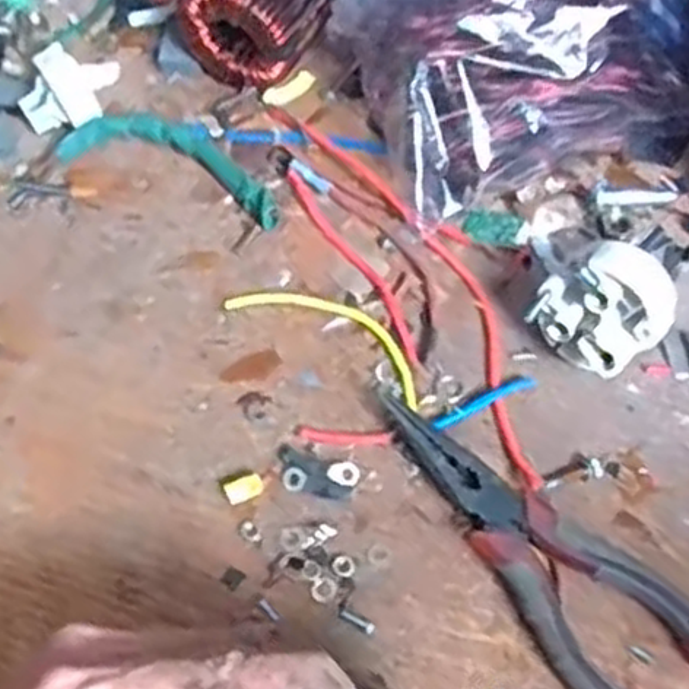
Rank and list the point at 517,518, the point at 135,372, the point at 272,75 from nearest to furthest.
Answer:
the point at 517,518
the point at 135,372
the point at 272,75

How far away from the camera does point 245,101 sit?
0.463 meters

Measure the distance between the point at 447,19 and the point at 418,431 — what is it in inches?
6.87

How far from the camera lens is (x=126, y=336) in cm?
41.0

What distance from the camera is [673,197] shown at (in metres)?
0.441

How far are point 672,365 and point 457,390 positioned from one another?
91mm

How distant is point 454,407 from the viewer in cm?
39.2

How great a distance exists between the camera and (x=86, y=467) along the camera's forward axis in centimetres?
37.9

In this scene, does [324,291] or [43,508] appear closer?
[43,508]

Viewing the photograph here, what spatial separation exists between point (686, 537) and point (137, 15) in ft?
1.166

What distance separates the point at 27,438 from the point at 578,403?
0.226m

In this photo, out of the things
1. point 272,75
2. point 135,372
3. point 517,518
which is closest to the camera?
point 517,518

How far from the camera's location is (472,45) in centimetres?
40.7

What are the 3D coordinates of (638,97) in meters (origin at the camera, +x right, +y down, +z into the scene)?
(0.132, -0.110, 0.444)

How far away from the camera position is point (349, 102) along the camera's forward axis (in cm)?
46.6

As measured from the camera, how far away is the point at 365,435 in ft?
1.269

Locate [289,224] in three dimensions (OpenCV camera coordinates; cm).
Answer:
(-2.5, -5.3, 43.4)

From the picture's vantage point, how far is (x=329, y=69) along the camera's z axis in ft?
1.622

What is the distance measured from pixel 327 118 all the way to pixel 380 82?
0.044 metres

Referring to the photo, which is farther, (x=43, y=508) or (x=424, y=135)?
(x=424, y=135)

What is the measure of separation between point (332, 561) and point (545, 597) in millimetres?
81

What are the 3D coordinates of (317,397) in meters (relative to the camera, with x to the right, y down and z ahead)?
(-0.011, 0.023, 0.395)

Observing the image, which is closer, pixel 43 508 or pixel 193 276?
pixel 43 508
